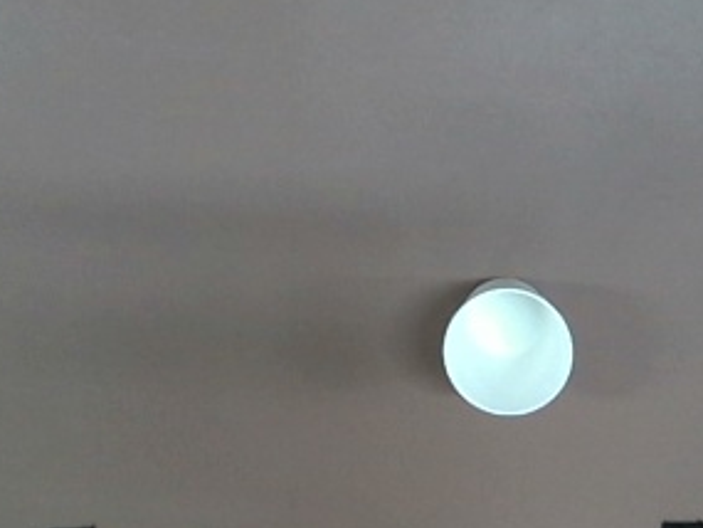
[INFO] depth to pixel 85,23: 0.640 m.
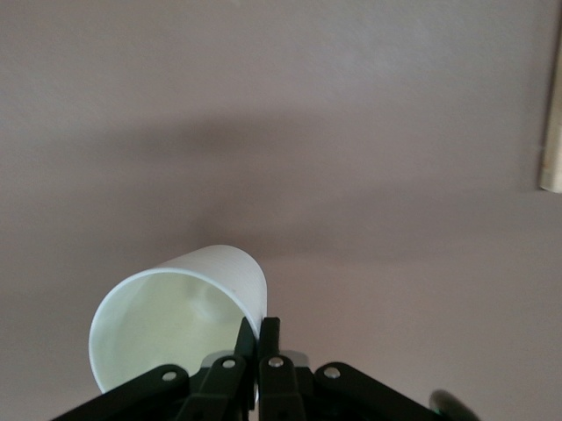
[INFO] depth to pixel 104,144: 0.281 m.
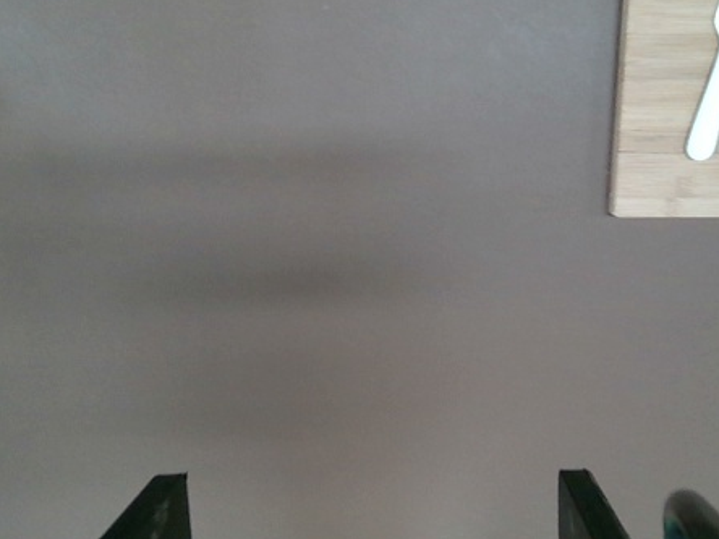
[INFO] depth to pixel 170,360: 0.599 m.
